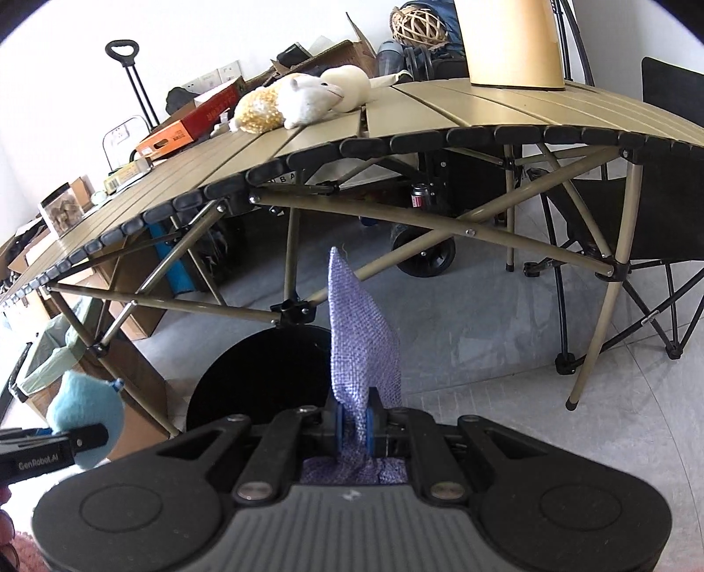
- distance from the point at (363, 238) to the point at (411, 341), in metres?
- 0.506 m
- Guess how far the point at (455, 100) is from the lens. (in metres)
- 0.250 m
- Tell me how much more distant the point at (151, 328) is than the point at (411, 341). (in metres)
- 0.290 m
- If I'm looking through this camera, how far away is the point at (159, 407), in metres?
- 0.694 m
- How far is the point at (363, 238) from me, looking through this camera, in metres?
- 1.099 m
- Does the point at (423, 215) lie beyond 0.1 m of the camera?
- yes
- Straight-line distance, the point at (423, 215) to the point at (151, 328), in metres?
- 1.081 m
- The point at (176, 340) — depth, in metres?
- 0.944 m
